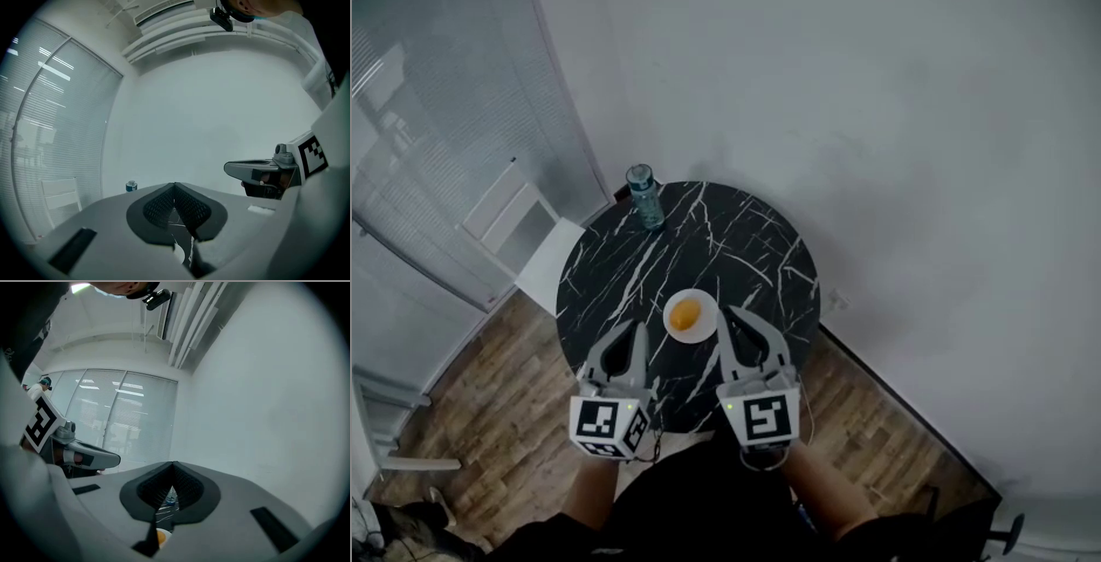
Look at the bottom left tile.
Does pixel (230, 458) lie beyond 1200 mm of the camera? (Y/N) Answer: N
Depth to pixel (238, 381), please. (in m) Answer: Estimated at 0.539 m.
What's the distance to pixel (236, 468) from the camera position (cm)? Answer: I'd say 44.1 cm.
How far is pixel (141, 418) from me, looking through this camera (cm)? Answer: The depth is 131.4 cm.
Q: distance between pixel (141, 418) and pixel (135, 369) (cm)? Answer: About 103.1 cm, straight-line.
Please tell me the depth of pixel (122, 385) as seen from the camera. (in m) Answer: About 1.332 m.
